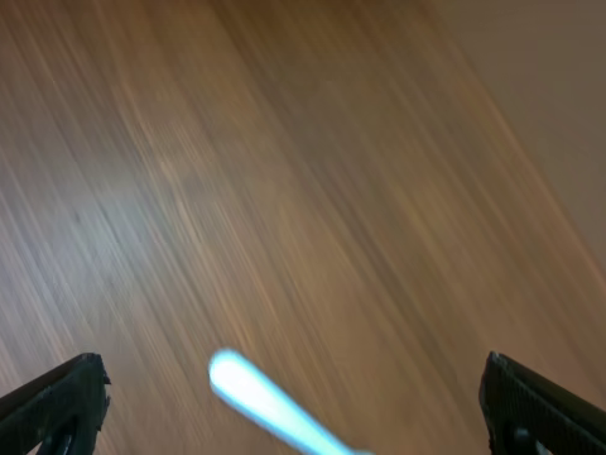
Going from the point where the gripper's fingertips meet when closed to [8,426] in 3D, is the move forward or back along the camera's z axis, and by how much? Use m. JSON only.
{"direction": "back", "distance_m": 0.032}

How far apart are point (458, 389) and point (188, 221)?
0.234 metres

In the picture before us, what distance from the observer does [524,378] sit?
0.080 m

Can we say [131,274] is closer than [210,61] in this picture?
Yes

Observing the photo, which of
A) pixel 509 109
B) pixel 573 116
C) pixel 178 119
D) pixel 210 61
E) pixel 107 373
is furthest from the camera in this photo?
pixel 509 109

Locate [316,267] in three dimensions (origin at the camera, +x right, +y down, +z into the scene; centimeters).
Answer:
(0.9, 2.9, 29.8)

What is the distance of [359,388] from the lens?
277mm

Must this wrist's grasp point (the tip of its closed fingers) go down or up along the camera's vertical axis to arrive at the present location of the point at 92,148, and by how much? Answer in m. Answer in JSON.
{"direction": "up", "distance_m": 0.085}

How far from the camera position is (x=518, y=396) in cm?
8.0

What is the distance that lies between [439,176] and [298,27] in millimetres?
193

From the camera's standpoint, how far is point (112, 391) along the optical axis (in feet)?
0.715

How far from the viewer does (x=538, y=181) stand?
44.8cm

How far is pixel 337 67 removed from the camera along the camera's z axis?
38.6 centimetres

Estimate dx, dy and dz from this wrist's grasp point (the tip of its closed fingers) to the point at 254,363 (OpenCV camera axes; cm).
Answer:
(-2.8, 5.1, 16.0)

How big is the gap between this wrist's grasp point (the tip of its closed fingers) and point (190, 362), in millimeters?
164

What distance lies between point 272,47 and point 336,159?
0.386 feet

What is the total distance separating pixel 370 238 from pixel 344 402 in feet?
0.408

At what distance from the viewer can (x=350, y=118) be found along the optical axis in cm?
36.8

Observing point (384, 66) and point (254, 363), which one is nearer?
point (254, 363)

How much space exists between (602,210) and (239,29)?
1.281 ft

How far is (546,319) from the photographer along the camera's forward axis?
0.375m

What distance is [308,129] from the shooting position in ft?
1.125

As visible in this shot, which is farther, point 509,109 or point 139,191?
point 509,109

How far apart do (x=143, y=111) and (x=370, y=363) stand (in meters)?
0.238

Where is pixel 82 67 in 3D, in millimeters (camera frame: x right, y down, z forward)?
(-153, -111, 280)

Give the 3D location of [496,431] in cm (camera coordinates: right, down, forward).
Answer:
(4.2, 4.4, 8.9)

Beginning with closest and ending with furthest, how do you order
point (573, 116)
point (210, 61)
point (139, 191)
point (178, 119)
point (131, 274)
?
point (131, 274), point (139, 191), point (178, 119), point (210, 61), point (573, 116)
